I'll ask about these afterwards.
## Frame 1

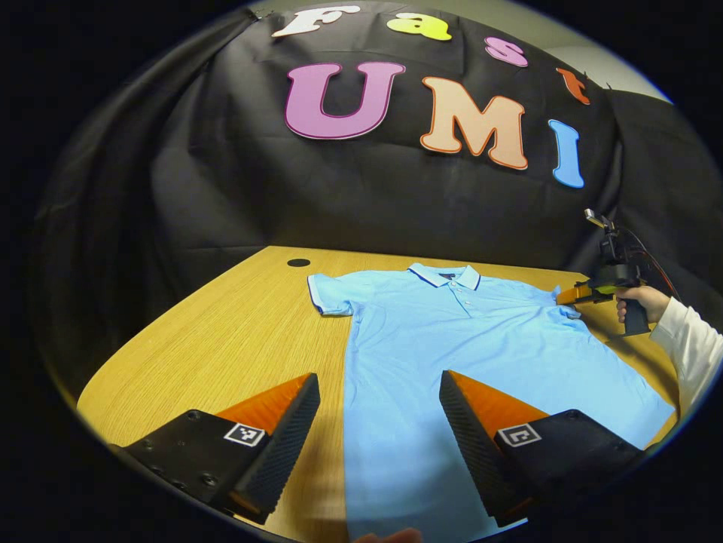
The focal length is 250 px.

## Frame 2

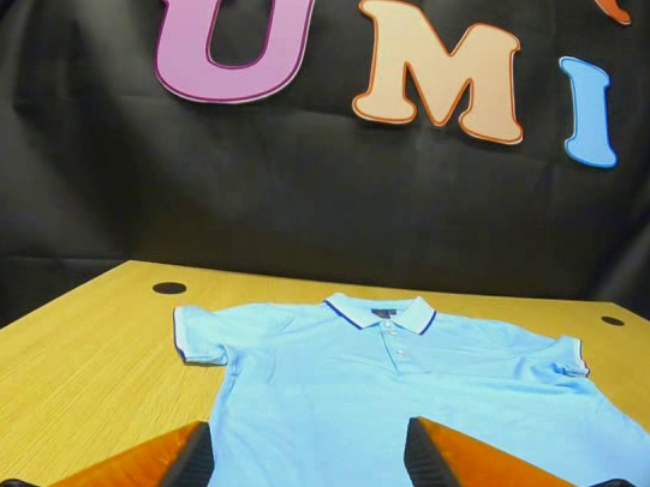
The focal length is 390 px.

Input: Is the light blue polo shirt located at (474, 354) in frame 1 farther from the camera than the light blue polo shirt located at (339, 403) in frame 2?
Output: No
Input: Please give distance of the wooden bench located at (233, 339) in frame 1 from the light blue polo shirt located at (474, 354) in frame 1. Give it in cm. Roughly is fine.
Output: About 29cm
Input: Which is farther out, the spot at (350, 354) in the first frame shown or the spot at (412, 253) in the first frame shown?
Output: The spot at (412, 253) in the first frame shown
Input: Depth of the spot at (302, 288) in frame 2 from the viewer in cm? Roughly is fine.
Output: About 62cm
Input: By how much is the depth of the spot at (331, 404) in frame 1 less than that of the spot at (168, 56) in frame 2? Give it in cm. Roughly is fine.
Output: 39cm
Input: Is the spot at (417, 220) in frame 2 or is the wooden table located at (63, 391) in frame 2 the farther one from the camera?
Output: The spot at (417, 220) in frame 2
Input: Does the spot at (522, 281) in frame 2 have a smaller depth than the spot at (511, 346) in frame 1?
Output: No
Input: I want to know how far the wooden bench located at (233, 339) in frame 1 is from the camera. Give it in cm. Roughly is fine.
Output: About 26cm
